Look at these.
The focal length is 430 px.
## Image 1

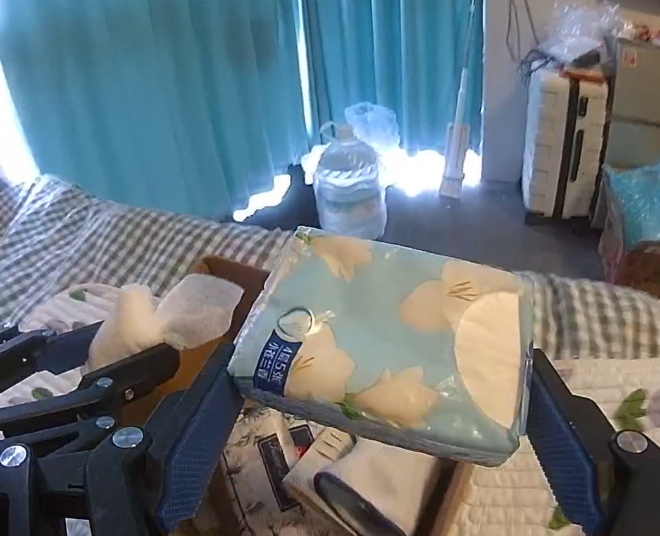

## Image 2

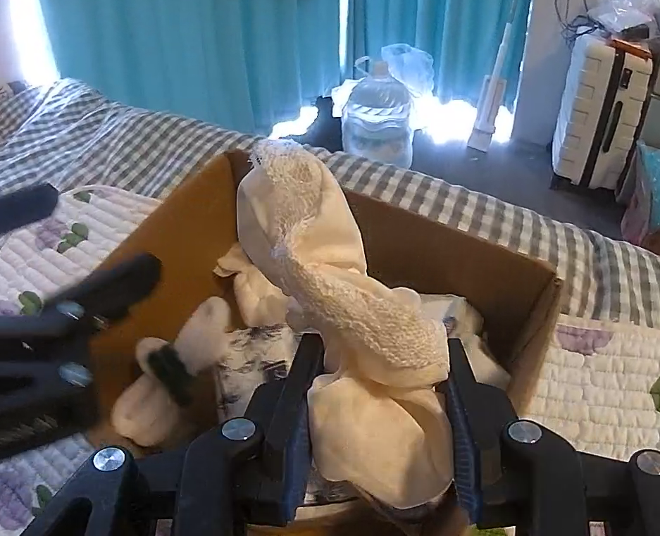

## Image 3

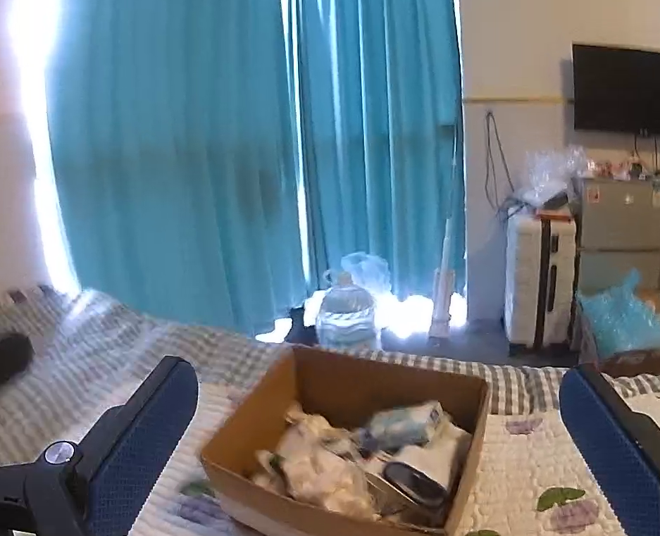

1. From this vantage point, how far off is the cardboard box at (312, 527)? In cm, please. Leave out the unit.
29.4
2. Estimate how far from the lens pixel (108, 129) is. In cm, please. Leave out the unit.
114.9
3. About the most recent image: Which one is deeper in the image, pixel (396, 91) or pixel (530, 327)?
pixel (396, 91)
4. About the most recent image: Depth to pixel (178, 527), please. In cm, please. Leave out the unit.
36.1
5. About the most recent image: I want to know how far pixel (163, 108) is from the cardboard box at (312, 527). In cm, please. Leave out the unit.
140.2
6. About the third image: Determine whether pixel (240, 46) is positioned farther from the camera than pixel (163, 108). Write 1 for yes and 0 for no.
1
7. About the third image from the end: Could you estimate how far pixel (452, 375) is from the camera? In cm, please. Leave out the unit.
9.2
